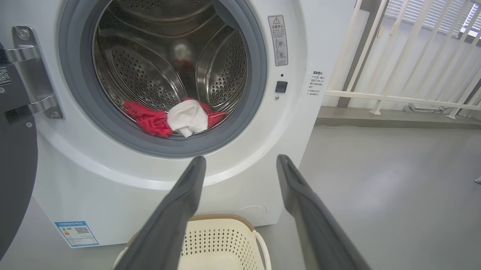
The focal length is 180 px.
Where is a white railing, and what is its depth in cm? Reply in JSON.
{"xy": [421, 70], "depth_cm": 147.2}
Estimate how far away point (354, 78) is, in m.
1.415
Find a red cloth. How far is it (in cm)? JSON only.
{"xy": [151, 118], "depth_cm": 39.9}
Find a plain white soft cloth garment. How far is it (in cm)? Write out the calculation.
Location: (188, 120)
Edge pixels: (169, 125), (204, 111)
Apparent size = √((204 − 169)² + (125 − 111)²) = 38 px
Physical size ≈ 8.7 cm
Depth = focal length × physical size / apparent size = 180 × 8.7 / 38 = 41.2 cm
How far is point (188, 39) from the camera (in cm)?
57.2
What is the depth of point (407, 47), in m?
1.333
